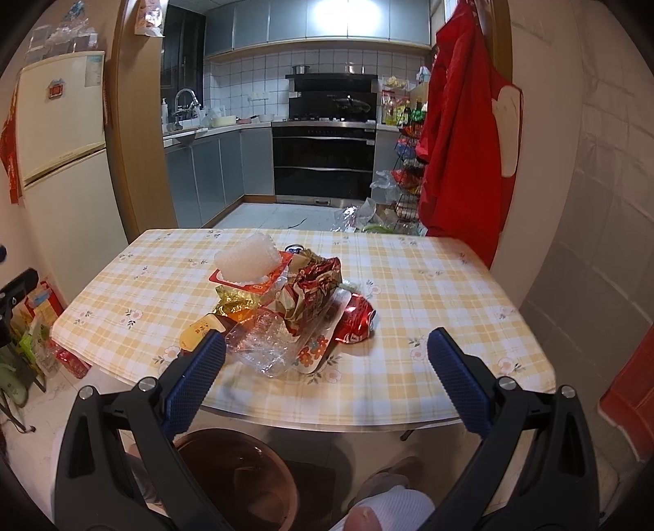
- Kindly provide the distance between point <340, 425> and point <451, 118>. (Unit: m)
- 0.786 meters
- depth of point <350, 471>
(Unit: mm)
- 568 millimeters
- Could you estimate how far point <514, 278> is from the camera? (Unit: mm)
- 804 millimeters
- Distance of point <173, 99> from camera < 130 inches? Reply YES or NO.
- YES
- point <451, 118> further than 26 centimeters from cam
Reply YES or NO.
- YES
